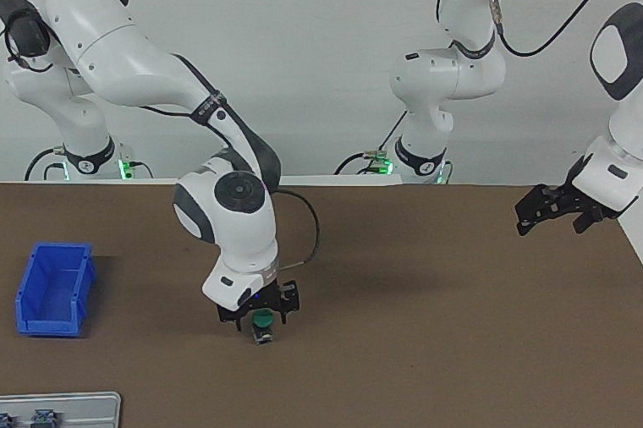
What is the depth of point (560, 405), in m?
0.929
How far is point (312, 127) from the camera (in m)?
1.888
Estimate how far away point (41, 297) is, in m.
1.031
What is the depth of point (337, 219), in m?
1.183
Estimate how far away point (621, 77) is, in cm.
58.5
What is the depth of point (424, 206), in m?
1.203
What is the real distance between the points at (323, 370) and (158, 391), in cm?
30.3
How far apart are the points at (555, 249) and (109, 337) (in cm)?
96.9
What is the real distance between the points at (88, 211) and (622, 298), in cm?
115.5
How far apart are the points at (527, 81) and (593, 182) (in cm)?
139.2
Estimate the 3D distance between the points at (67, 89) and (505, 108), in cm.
150.3
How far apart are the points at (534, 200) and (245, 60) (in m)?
1.182
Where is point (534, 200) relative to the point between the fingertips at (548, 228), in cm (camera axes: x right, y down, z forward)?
-6.6, -3.0, -8.0
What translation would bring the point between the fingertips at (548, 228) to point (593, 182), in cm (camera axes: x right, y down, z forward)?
-6.0, -3.3, -19.9
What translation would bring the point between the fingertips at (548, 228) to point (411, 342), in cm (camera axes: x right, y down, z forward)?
-15.5, 19.7, 19.1
